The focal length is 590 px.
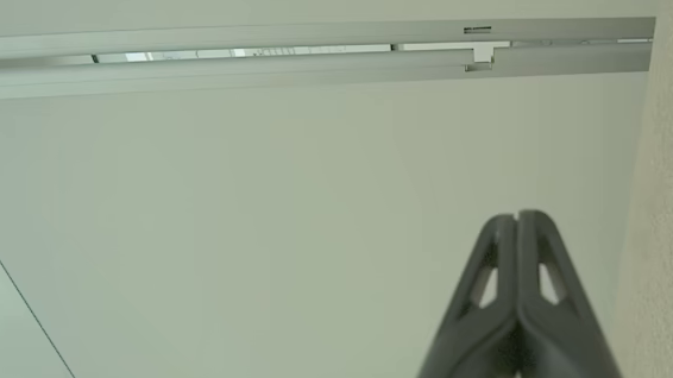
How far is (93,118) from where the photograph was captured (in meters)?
0.881

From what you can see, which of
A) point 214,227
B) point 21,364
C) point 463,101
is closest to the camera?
point 463,101

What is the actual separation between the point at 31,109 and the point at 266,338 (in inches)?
18.73

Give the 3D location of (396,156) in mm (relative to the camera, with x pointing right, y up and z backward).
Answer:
(83, 45, -823)

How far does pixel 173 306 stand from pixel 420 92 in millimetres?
549

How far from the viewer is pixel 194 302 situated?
102.8cm

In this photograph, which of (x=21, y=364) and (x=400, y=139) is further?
(x=21, y=364)

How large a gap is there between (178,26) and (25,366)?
0.714 meters

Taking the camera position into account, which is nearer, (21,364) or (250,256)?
(250,256)

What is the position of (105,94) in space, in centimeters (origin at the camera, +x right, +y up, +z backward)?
(-28.8, 12.3, -86.0)

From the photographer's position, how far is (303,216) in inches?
35.60

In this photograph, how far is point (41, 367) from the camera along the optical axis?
3.830ft

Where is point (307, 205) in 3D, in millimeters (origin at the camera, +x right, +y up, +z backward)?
(-37, -23, -892)

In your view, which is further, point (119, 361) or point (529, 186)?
point (119, 361)

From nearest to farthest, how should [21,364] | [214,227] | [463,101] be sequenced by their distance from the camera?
1. [463,101]
2. [214,227]
3. [21,364]

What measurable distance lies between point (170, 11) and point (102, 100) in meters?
0.160

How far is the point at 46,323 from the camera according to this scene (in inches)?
43.63

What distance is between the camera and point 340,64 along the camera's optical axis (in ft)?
2.502

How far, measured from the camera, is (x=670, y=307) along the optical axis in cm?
33.9

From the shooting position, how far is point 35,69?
0.856m

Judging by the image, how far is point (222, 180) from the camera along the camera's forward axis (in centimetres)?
89.5

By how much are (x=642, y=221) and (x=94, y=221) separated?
0.806 meters

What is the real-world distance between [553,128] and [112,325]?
78.2 centimetres
